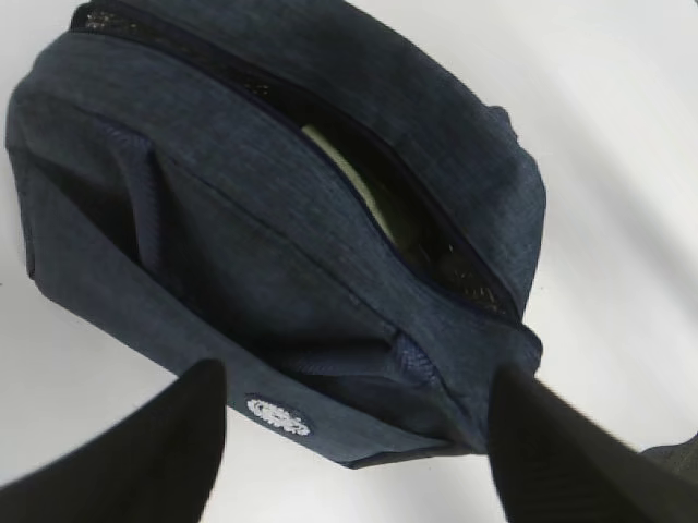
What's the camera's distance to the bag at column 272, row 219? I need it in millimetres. 171 millimeters or so.
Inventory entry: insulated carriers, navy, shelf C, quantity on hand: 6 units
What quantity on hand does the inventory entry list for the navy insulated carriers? The entry lists 6 units on hand.
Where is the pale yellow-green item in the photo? It is inside the dark blue bag, showing through the opening.
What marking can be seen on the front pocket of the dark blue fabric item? A small white rounded logo
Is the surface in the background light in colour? Yes, the surface is a pale whitish colour.
